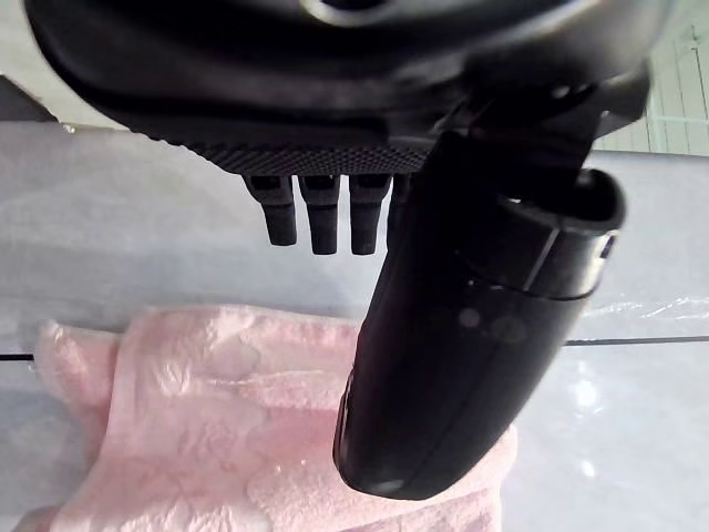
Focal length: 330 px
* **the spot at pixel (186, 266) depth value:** 30.4 cm
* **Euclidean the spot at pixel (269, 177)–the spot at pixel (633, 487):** 44.1 cm
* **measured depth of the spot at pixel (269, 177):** 12.2 cm
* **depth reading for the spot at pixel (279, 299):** 30.8 cm
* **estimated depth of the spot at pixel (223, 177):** 31.7 cm
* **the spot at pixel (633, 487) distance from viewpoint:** 33.4 cm
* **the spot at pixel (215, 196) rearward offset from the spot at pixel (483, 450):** 25.0 cm
